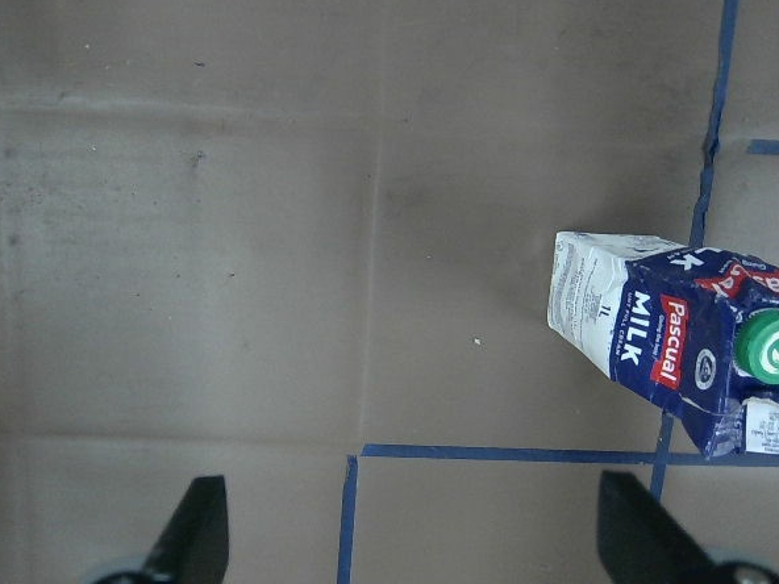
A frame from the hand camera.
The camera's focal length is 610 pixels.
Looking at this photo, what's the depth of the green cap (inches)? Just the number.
9.9
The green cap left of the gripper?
No
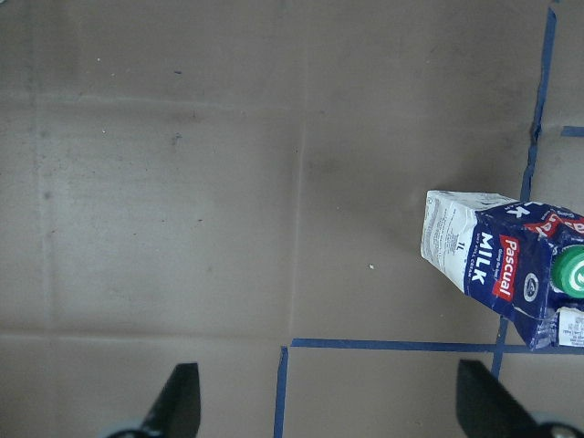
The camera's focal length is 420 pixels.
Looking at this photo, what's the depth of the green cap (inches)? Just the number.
9.8
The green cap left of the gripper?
No
